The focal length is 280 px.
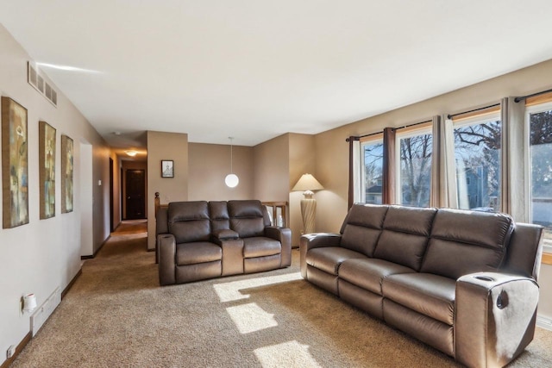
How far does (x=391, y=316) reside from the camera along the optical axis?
2439mm

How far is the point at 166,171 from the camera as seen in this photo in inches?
226

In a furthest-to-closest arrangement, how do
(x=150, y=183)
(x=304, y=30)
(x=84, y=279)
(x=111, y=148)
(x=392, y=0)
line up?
(x=111, y=148) → (x=150, y=183) → (x=84, y=279) → (x=304, y=30) → (x=392, y=0)

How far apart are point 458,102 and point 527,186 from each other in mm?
1215

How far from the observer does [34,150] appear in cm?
249

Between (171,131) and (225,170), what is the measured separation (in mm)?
2067

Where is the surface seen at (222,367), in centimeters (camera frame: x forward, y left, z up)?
(195, 38, -128)

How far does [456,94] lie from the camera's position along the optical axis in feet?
11.1

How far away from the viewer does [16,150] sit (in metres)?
2.10

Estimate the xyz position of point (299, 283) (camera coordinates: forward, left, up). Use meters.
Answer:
(3.69, -0.31, -1.31)

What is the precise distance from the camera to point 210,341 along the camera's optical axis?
89.8 inches

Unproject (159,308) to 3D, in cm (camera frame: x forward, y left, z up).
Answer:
(292, 122, -131)

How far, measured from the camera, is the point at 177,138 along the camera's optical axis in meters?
5.88

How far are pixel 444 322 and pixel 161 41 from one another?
3.04m

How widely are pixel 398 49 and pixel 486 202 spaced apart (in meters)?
2.10

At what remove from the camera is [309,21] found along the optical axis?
1.99 meters

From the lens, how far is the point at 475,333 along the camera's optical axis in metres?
1.83

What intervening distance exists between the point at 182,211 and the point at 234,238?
3.02 ft

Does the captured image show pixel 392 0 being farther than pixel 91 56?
No

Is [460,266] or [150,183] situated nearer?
[460,266]

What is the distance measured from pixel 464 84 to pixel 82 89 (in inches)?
174

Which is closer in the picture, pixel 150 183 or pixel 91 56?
pixel 91 56

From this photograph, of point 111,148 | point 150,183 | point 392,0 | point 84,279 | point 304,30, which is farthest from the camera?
point 111,148
